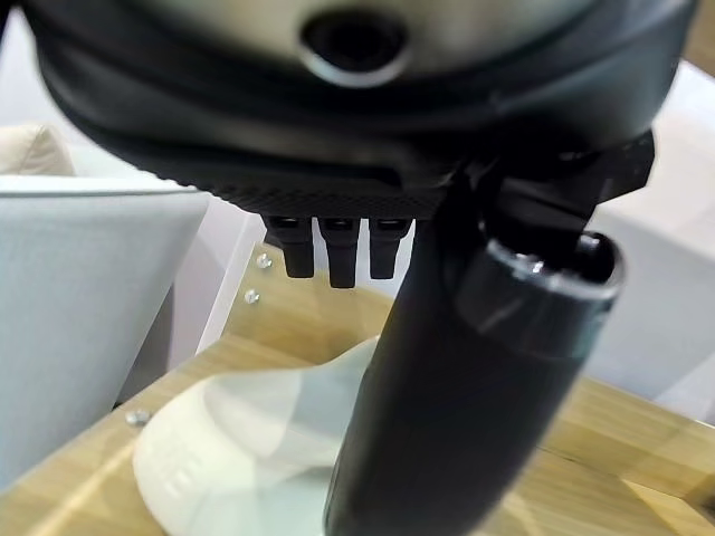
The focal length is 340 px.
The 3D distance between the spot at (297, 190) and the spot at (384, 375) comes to 48 millimetres.
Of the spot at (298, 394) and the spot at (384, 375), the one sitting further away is the spot at (298, 394).
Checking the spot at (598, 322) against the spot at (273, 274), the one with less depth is the spot at (598, 322).
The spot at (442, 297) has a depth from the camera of 66 millimetres.
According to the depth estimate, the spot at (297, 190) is 66 millimetres from the camera.
